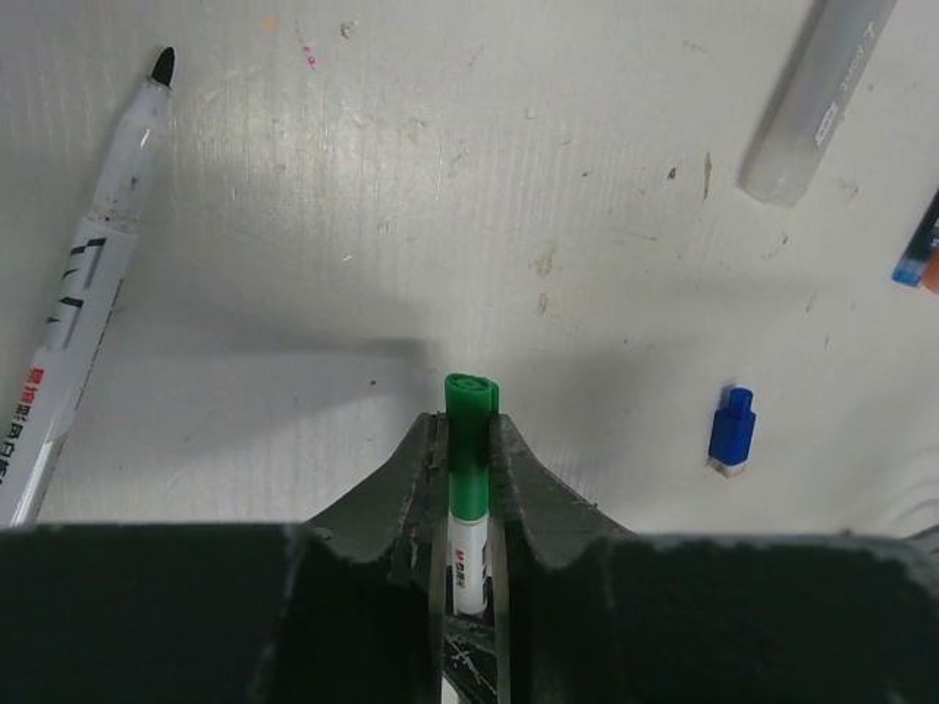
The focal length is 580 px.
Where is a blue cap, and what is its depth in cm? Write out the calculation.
Pixel: (735, 421)
Edge pixels: (713, 423), (753, 430)
Span in pixels = √((753 − 713)² + (430 − 423)²) = 41 px
True span ≈ 1.6 cm
Depth = focal length × true span / span in pixels = 580 × 1.6 / 41 = 22.6 cm
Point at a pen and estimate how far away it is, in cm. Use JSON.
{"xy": [34, 439], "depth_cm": 11.7}
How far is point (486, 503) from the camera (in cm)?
15.4
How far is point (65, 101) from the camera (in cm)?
10.6
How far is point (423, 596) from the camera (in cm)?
7.8
